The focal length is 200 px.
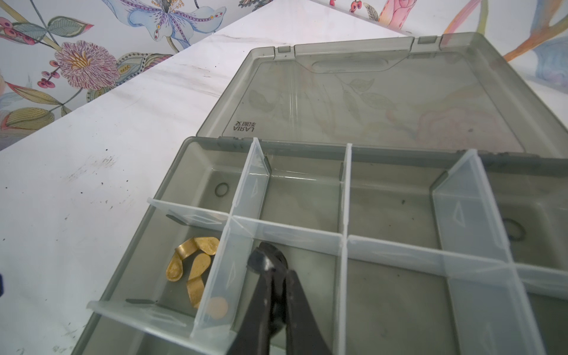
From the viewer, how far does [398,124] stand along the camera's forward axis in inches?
8.22

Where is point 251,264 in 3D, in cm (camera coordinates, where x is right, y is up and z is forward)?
(-1.3, -4.7, 10.3)

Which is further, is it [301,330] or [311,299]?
[311,299]

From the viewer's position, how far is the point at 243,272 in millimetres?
158

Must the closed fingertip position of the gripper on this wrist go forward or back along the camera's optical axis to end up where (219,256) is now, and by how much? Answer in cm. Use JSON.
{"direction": "forward", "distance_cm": 2.5}

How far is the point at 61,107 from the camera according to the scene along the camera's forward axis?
0.391 meters

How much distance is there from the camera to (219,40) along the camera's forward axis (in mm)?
387

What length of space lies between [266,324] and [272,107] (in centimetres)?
22.0

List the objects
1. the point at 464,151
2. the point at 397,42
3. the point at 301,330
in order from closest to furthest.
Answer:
the point at 301,330 → the point at 464,151 → the point at 397,42

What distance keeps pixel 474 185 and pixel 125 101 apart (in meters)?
0.451

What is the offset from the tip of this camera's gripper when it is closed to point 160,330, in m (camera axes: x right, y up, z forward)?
(-0.060, -0.030, 0.010)

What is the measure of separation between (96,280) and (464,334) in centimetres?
28.9

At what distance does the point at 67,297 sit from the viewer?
18.4 cm

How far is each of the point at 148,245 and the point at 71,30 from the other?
41.9cm

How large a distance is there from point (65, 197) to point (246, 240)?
0.849ft

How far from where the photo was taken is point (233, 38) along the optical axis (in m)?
0.381

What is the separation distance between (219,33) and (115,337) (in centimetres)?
44.8

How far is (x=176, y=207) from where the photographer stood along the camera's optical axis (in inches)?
5.79

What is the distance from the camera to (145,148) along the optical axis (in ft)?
0.880

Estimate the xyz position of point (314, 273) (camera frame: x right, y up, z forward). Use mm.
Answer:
(29, -77, 154)

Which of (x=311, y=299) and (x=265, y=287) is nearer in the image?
(x=265, y=287)

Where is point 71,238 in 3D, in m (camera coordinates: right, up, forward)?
(-0.223, -0.073, 0.217)

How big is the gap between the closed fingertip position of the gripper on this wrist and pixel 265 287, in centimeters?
1.6

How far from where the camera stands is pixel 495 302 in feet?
0.322

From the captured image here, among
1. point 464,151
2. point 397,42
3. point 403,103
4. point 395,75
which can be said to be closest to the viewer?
point 464,151

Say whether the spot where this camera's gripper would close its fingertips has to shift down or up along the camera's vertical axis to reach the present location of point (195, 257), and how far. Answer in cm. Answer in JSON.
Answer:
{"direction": "down", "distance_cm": 2.3}

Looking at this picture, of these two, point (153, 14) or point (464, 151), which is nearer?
point (464, 151)
